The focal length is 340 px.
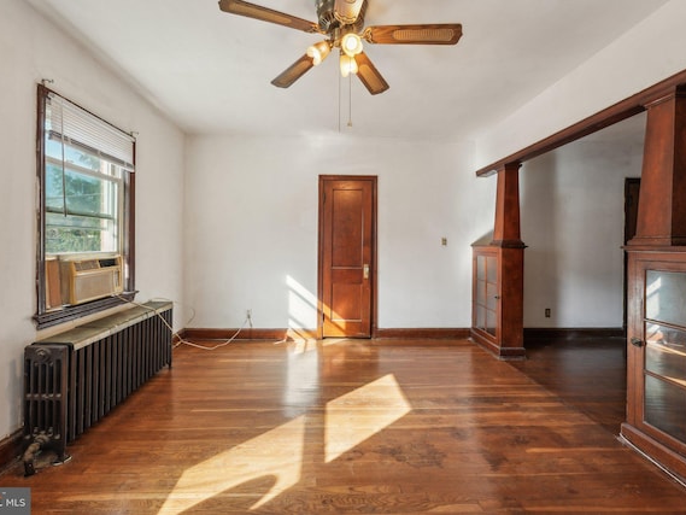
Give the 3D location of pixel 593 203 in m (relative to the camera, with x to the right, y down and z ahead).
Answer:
(3.40, -0.74, 4.70)

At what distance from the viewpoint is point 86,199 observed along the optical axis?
266 centimetres

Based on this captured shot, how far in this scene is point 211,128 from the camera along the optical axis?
4.22m

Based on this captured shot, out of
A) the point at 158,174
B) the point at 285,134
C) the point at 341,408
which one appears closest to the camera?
the point at 341,408

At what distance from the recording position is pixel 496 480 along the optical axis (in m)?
1.89

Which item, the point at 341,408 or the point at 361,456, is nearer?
the point at 361,456

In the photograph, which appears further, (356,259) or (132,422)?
(356,259)

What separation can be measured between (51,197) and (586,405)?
4303 mm

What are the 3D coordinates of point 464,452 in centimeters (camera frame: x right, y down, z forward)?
(76, 122, 213)

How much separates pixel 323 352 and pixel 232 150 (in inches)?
115

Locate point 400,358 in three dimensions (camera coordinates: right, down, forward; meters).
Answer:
(0.65, 1.16, 3.88)

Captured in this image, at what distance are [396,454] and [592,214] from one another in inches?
174

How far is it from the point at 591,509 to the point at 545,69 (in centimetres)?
301

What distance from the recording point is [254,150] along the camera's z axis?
4.52 m

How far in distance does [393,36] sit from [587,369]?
3.72 metres

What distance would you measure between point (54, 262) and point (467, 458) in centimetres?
296

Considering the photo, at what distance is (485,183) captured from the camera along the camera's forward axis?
4637 millimetres

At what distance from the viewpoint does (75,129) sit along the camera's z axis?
7.77ft

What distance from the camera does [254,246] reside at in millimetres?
4538

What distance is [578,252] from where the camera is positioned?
15.4ft

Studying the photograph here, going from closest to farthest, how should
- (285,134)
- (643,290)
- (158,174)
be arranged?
1. (643,290)
2. (158,174)
3. (285,134)

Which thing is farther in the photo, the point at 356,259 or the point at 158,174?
the point at 356,259

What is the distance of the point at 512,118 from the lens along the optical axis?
3.79m
